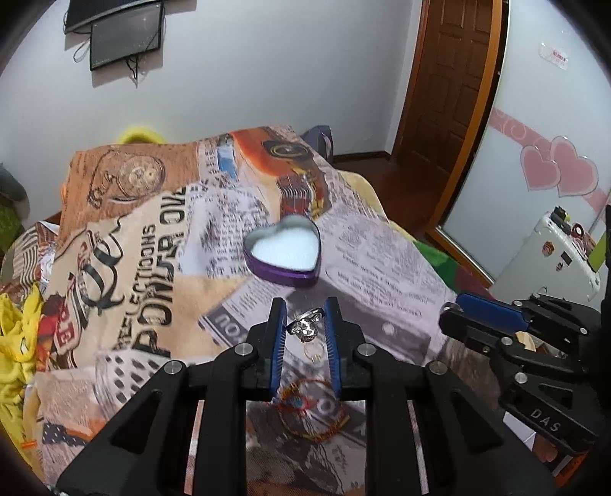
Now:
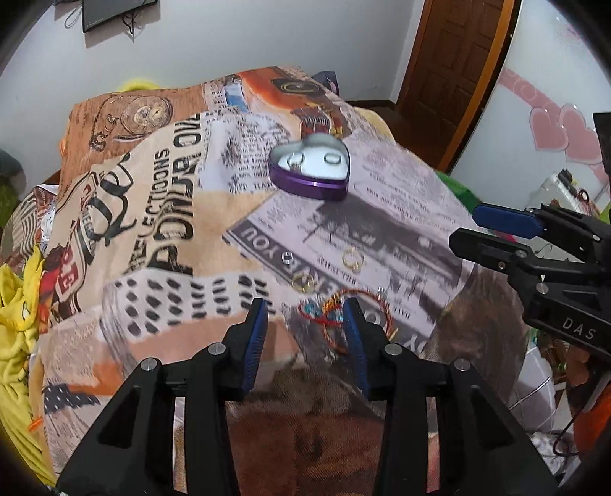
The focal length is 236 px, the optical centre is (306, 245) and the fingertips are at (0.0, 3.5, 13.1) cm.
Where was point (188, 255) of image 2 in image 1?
[167, 340]
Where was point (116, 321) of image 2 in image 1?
[106, 389]
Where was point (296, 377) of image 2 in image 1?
[249, 452]
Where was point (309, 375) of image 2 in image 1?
[260, 451]
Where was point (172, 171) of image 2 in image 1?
[158, 249]
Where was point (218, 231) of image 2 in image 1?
[194, 316]
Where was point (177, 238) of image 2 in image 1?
[157, 324]
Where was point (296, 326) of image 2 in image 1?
[255, 411]
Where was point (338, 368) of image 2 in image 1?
[288, 448]
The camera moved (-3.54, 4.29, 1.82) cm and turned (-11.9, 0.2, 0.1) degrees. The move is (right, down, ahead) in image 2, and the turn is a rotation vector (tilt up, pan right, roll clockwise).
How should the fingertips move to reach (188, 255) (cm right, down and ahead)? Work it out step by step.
Match in image 1: (167, 340)
Lens distortion: too large to triangulate
Depth by eye ≈ 17.9 cm
Right of the camera ≈ -9.9 cm
Down from the camera ≈ 0.8 cm
Offset = (right, down, depth) − fingertips = (-9.9, 0.8, 17.9) − (0.0, 3.5, 13.1) = (-9.9, -2.7, 4.8) cm
Between the fingers? no
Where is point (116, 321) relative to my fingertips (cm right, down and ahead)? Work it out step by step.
Match in image 1: (106, 389)
Lens distortion: too large to triangulate
Depth by eye ≈ 11.5 cm
Right of the camera ≈ -13.0 cm
Down from the camera ≈ 5.1 cm
Offset = (right, down, depth) − fingertips = (-13.0, 5.1, 11.5) − (0.0, 3.5, 13.1) = (-13.0, 1.6, -1.6) cm
Between the fingers? no
